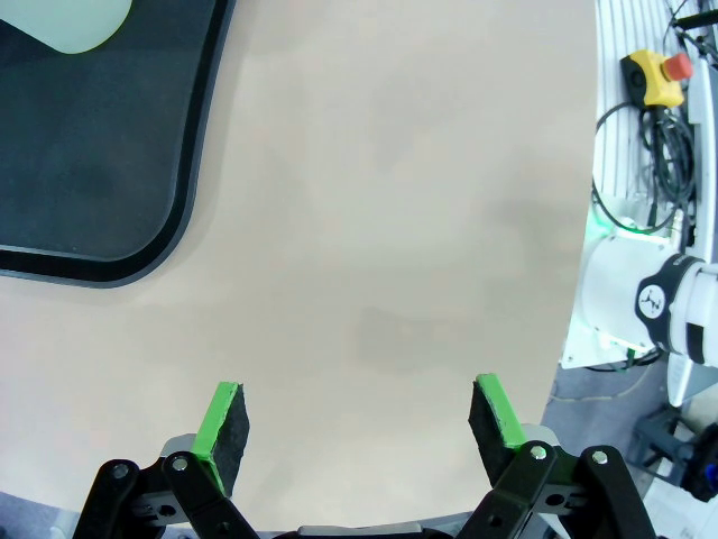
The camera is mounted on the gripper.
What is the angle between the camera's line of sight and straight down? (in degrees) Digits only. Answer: 18
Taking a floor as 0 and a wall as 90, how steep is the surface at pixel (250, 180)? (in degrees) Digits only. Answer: 0
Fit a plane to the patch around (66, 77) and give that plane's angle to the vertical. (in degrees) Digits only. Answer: 90
